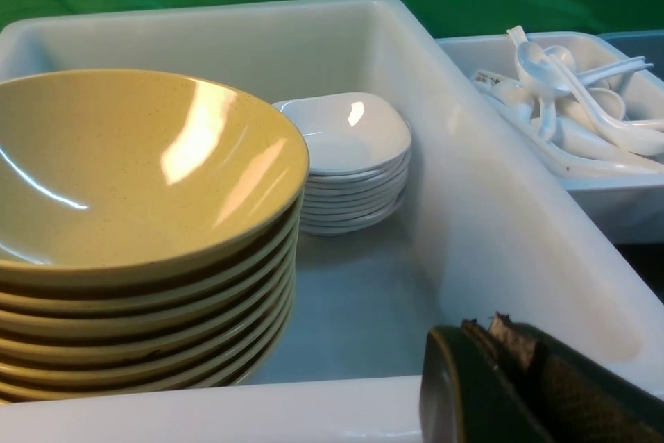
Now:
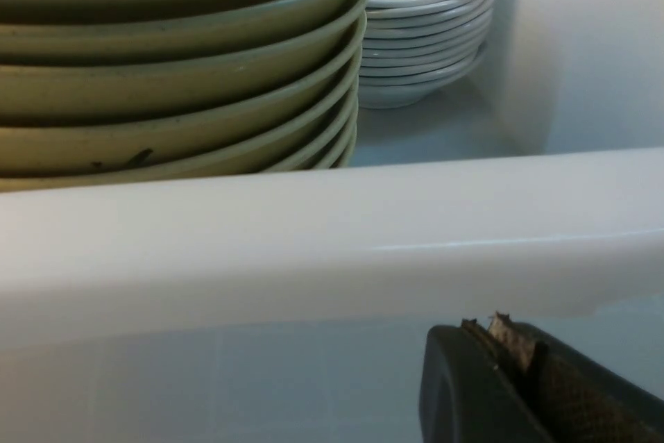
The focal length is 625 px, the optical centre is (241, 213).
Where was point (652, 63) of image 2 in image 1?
[499, 247]
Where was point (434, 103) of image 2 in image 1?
[367, 232]
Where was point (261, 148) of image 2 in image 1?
[226, 339]
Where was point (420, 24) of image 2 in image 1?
[351, 186]
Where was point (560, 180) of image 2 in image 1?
[379, 397]
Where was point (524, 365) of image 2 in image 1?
on the gripper
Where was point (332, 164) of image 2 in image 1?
[274, 333]
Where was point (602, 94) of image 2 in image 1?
[473, 256]
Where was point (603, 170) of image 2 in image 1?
[402, 390]
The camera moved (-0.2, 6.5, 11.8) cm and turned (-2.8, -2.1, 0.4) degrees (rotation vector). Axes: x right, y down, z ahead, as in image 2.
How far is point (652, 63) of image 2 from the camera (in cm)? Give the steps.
Same point in image 1: (499, 247)
Lens distortion: small
Corrected for the turn = (499, 247) rotated by (2.8, 2.1, -0.4) degrees = (526, 215)
Shift in y = 215 − 63 = 152 px
Pixels from centre = 215 − 213 = 2 px
Depth = (focal length × move down − pixels from centre × move ahead) ÷ shift = (625 × 6.5 − 2 × 11.8) ÷ 152 = (4062.5 − 23.6) ÷ 152 = 4038.9 ÷ 152 = 26.6 cm
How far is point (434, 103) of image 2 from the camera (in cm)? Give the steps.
Same point in image 1: (367, 232)
Lens distortion: small
Corrected for the turn = (367, 232) rotated by (2.8, 2.1, -0.4) degrees = (391, 201)
Shift in y = 201 − 103 = 98 px
Pixels from centre = 201 − 213 = -12 px
Depth = (focal length × move down − pixels from centre × move ahead) ÷ shift = (625 × 6.5 − (-12) × 11.8) ÷ 98 = (4062.5 − (-141.6)) ÷ 98 = 4204.1 ÷ 98 = 42.9 cm
